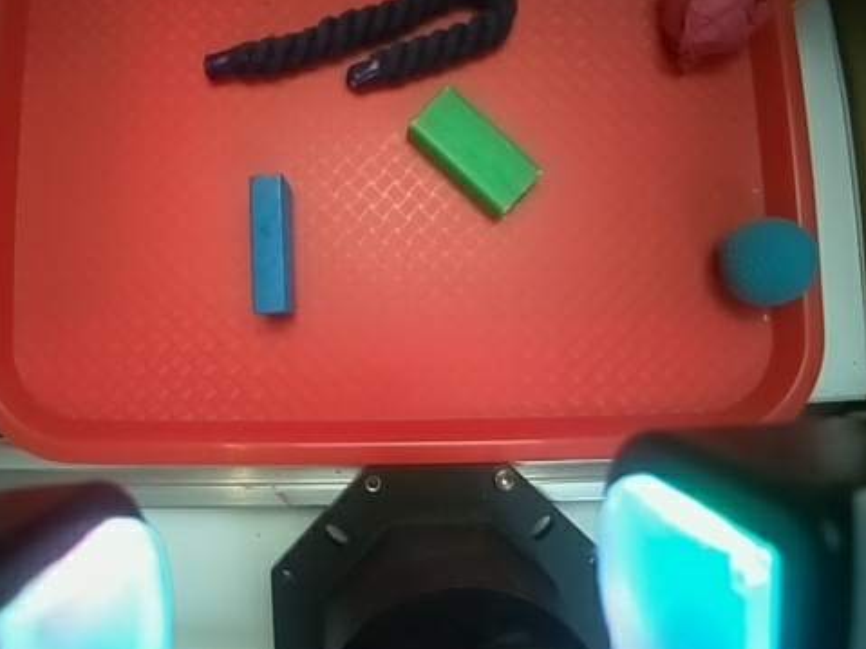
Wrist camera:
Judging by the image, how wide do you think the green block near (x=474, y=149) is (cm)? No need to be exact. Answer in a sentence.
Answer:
From the image, the width of the green block near (x=474, y=149) is estimated at 3 cm.
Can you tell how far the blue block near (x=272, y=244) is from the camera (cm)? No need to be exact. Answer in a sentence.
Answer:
Relative to the camera, the blue block near (x=272, y=244) sits at a depth of 27 cm.
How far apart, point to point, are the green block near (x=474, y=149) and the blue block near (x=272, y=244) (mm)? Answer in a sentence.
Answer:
The direct distance between the green block near (x=474, y=149) and the blue block near (x=272, y=244) works out to 104 mm.
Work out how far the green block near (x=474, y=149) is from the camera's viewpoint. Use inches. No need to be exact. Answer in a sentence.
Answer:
From where the picture was taken, the green block near (x=474, y=149) is about 11 in away.
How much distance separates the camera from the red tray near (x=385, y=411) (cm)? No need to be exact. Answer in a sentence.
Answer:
The camera sees the red tray near (x=385, y=411) at a depth of 28 cm.
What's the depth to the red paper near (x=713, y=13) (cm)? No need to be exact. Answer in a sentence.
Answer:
The red paper near (x=713, y=13) sits 27 cm from the camera.
